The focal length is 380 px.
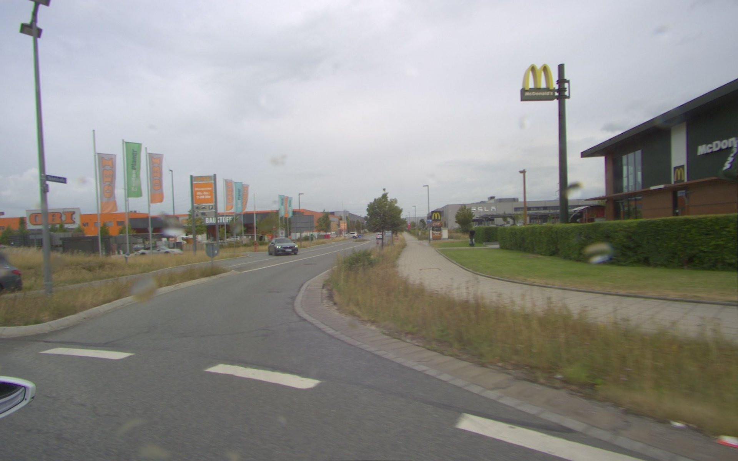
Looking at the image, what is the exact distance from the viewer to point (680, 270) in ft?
38.1

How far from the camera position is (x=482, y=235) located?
37911 millimetres

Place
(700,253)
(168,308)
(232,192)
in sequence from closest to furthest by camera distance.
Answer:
(168,308) < (700,253) < (232,192)

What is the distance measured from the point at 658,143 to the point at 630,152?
4316 millimetres

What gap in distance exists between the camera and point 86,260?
22569 mm

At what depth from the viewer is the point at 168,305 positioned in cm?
913

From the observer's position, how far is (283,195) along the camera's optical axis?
78.5 m

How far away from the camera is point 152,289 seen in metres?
11.4

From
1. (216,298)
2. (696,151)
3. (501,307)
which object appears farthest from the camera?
(696,151)

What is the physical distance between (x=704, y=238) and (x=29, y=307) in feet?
57.0

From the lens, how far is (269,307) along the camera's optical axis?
343 inches

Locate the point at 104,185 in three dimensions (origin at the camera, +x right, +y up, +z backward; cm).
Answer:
(-1996, 375, -2843)

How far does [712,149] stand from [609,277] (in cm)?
2408

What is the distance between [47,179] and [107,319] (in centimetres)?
450

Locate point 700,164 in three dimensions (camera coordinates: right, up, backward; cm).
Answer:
(2423, 518, -2764)

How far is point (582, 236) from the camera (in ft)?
48.1

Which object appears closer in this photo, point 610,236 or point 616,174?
point 610,236

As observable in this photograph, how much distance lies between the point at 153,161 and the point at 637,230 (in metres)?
36.3

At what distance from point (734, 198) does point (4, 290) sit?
36708 mm

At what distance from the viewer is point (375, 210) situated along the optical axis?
31.8 metres

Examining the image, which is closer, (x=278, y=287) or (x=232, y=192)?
(x=278, y=287)

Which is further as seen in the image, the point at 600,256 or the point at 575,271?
the point at 600,256

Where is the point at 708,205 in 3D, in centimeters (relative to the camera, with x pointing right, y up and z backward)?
(2425, 223, -2700)
